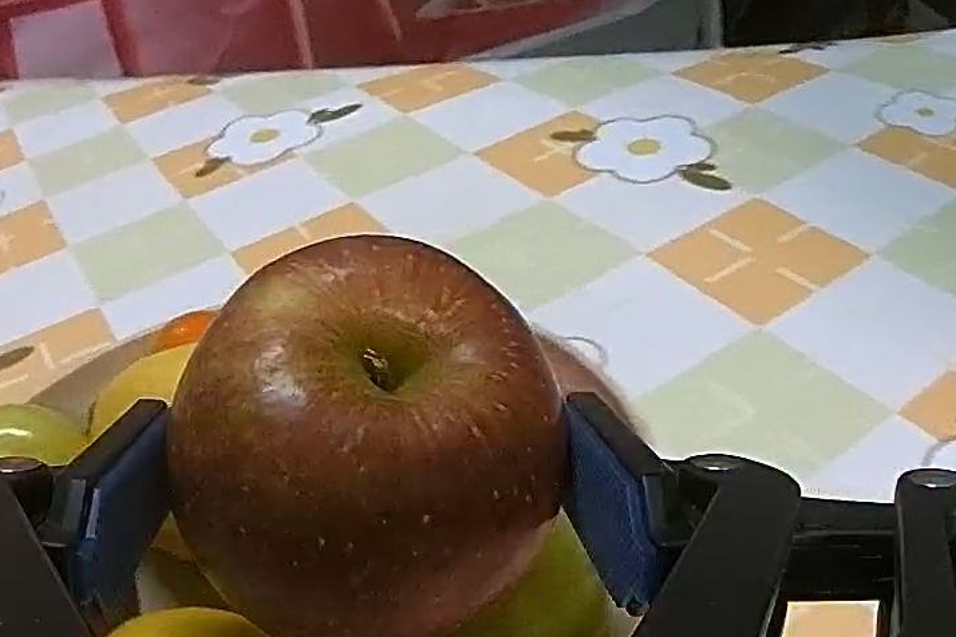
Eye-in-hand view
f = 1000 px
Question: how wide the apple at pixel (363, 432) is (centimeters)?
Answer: 5.4 cm

